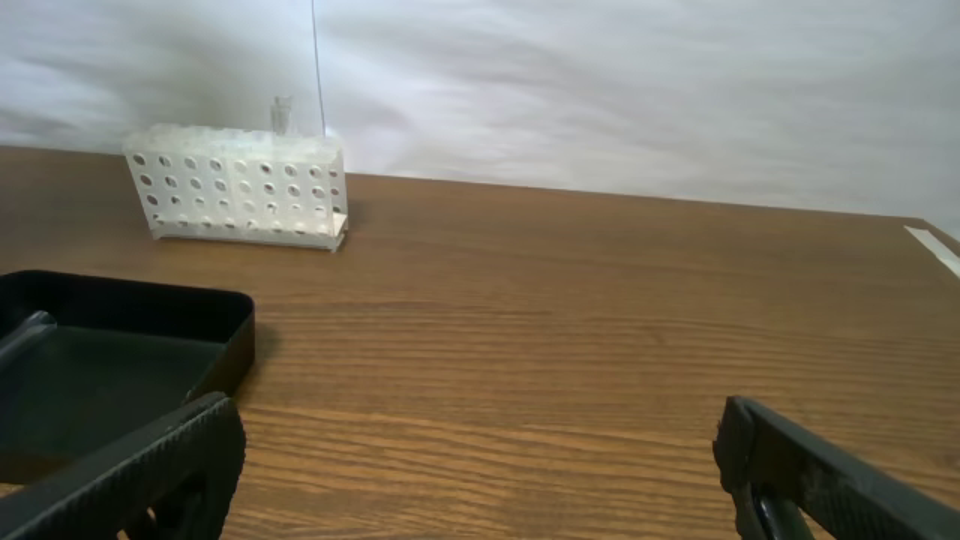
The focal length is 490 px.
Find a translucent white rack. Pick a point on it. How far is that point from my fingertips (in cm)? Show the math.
Where the fingertips would meet: pixel (479, 425), depth ~ 9.9 cm
Translucent white rack: pixel (248, 186), depth ~ 44.1 cm
Forward = object depth - fingertip depth = 44.1 - 9.9 = 34.2 cm
Right of the fingertips ~ -20.7 cm
Down from the fingertips ~ -11.0 cm
Total distance = sqrt(forward**2 + right**2 + down**2) = sqrt(34.2**2 + (-20.7)**2 + (-11.0)**2) = 41.5 cm
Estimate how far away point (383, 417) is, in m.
0.309
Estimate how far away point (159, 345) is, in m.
0.344
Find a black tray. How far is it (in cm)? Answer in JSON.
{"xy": [117, 347], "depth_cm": 34.0}
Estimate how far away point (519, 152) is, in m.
0.611
